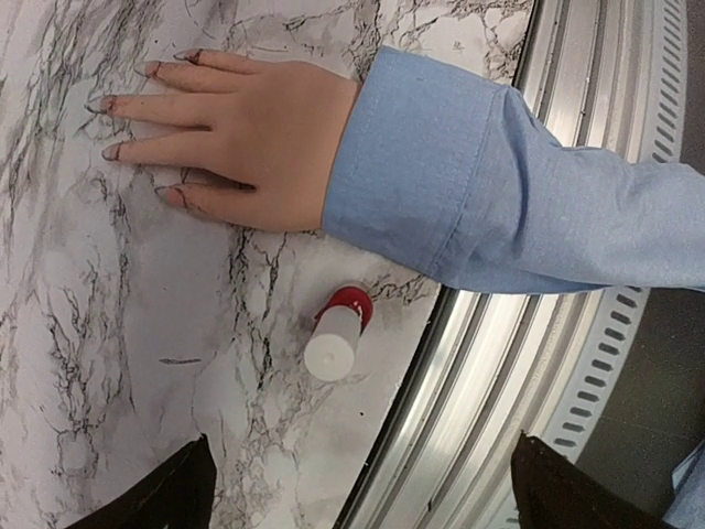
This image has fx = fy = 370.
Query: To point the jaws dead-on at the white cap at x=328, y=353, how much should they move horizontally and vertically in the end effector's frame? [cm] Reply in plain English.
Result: Correction is 1.0 centimeters left and 2.3 centimeters up.
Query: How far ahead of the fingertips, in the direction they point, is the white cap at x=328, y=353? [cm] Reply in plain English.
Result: 2.2 centimeters from the fingertips.
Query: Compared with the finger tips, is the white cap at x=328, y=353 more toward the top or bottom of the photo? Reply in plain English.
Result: The white cap at x=328, y=353 is closer to the top edge than the finger tips.
